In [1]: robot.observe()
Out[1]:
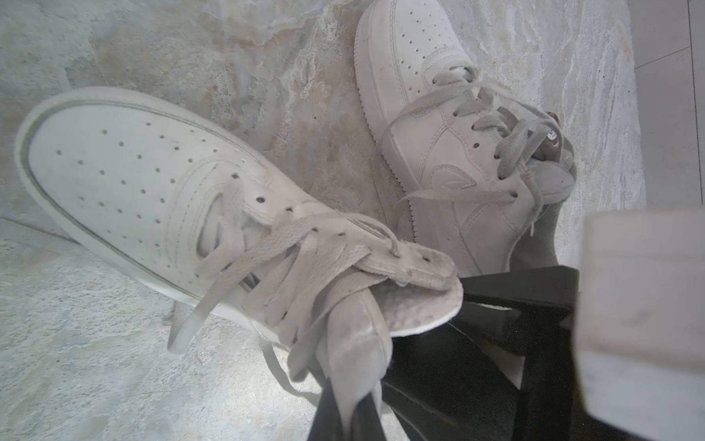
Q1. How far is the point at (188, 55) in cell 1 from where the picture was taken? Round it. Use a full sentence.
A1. The point at (188, 55) in cell 1 sits 18 cm from the camera.

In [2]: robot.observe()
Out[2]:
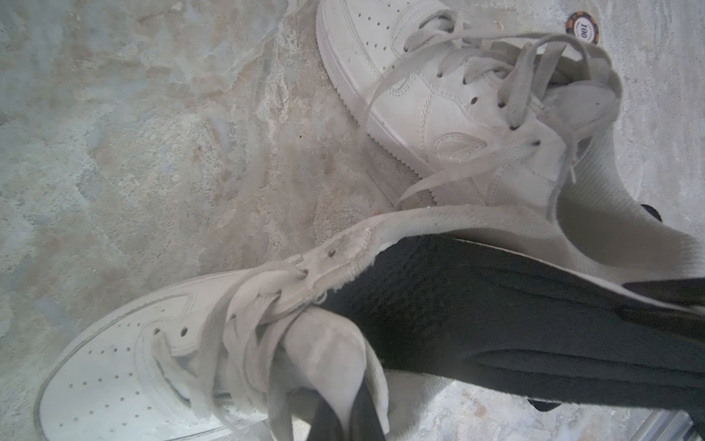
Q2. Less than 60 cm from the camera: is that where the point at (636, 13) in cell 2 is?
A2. Yes

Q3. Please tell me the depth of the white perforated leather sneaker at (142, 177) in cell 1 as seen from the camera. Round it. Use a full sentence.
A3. The distance between the lens and the white perforated leather sneaker at (142, 177) in cell 1 is 14 cm.

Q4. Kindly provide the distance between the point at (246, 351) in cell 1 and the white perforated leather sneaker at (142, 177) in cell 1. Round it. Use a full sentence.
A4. The vector from the point at (246, 351) in cell 1 to the white perforated leather sneaker at (142, 177) in cell 1 has a length of 13 cm.

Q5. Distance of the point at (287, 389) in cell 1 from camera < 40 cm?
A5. Yes

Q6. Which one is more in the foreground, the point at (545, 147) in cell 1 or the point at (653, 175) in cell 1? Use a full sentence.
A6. Checking the point at (545, 147) in cell 1 against the point at (653, 175) in cell 1, the one with less depth is the point at (545, 147) in cell 1.

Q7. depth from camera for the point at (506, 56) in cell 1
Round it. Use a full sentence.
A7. The point at (506, 56) in cell 1 sits 32 cm from the camera.

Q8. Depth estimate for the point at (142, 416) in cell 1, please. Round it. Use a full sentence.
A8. The point at (142, 416) in cell 1 sits 16 cm from the camera.

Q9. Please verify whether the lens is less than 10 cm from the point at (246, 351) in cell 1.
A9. No

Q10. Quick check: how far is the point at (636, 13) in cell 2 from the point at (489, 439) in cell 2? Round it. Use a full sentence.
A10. A straight line from the point at (636, 13) in cell 2 to the point at (489, 439) in cell 2 would be 46 cm long.

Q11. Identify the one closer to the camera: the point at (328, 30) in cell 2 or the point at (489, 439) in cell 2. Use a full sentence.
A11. Checking the point at (328, 30) in cell 2 against the point at (489, 439) in cell 2, the one with less depth is the point at (328, 30) in cell 2.

